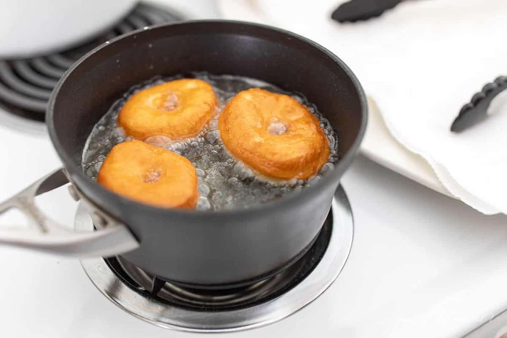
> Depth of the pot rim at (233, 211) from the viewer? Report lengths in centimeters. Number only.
37.1
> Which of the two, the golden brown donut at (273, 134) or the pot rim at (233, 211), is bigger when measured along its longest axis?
pot rim
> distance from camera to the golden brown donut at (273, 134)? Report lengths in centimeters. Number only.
48.4
